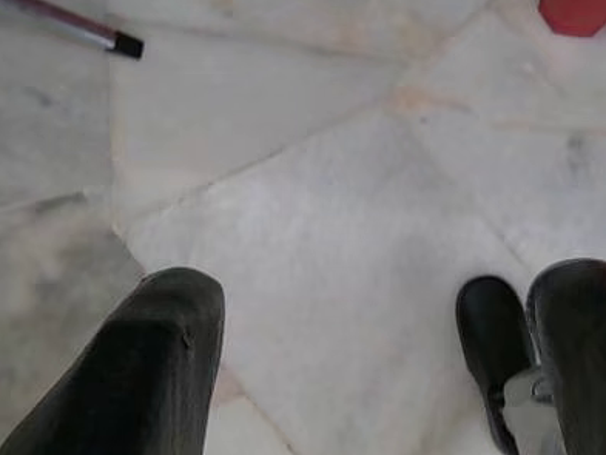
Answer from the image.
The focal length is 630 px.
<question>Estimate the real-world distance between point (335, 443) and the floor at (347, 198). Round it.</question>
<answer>26 cm</answer>
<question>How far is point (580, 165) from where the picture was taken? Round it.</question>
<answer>63 cm</answer>
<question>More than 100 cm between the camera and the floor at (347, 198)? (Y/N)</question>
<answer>N</answer>
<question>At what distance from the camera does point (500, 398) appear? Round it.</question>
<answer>58 cm</answer>
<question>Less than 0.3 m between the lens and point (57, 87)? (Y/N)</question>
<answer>N</answer>
